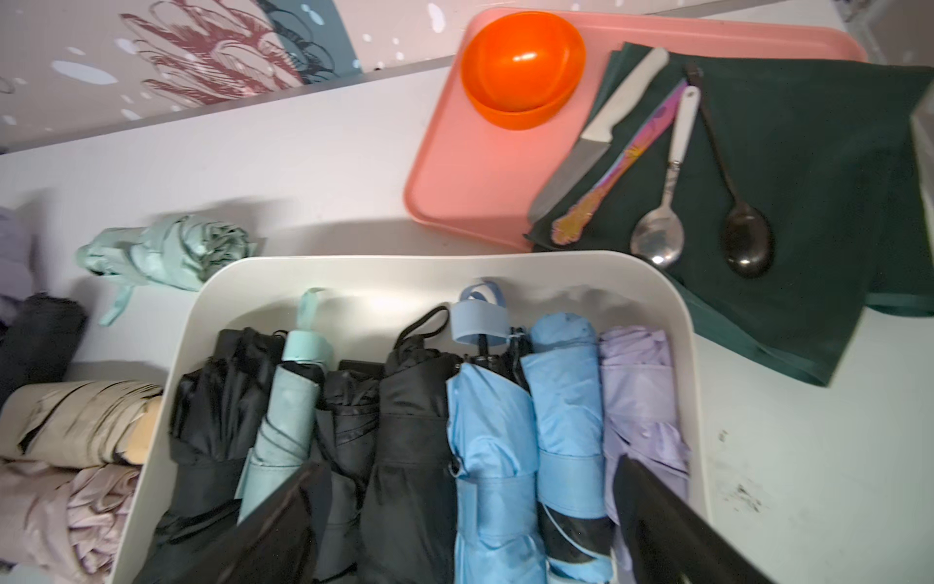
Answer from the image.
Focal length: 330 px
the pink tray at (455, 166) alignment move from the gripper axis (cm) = 1.7 to the left, then 4.1 up
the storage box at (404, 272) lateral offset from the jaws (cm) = 5.4 to the left
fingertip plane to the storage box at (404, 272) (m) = 0.180
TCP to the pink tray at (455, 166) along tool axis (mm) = 300
